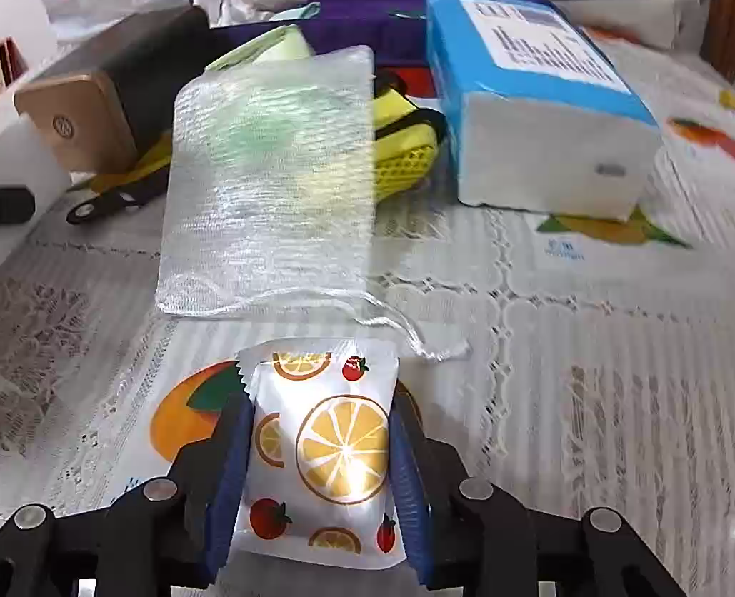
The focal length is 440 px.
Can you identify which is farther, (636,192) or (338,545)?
(636,192)

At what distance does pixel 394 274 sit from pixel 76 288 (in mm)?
132

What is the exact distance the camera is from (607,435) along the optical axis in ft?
0.395

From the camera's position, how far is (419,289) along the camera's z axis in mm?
154

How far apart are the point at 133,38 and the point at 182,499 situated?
0.248 meters

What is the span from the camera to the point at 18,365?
0.130 metres

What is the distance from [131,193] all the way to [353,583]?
19.3 cm

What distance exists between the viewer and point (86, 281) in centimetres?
15.8

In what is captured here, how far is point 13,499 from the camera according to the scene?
97 mm

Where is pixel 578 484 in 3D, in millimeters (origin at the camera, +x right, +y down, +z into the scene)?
(64, 55, 112)

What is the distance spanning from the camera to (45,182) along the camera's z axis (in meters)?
0.171

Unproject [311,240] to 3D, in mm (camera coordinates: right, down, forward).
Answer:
(-19, -20, 148)

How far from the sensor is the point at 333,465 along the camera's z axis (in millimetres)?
105

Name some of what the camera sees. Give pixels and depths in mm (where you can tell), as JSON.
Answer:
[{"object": "mesh pouch", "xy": [270, 181]}, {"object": "fruit-print packet", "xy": [323, 452], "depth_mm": 106}, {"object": "tablecloth", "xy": [631, 345], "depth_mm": 138}]

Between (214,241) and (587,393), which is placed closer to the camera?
(587,393)

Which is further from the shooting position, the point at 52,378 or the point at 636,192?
the point at 636,192

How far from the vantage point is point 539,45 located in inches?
6.69

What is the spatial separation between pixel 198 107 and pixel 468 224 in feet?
0.391
